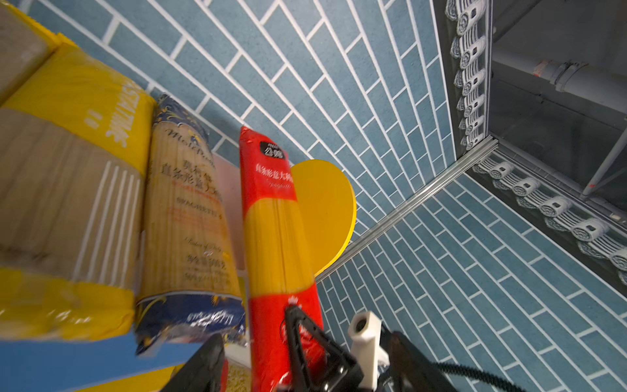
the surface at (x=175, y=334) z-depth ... 0.140 m
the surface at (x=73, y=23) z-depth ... 0.267 m
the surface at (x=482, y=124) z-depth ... 0.663 m
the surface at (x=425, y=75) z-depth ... 0.476 m
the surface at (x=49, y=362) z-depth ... 0.275 m
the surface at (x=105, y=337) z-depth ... 0.120 m
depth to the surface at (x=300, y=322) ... 0.196 m
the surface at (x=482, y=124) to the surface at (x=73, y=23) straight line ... 0.907 m
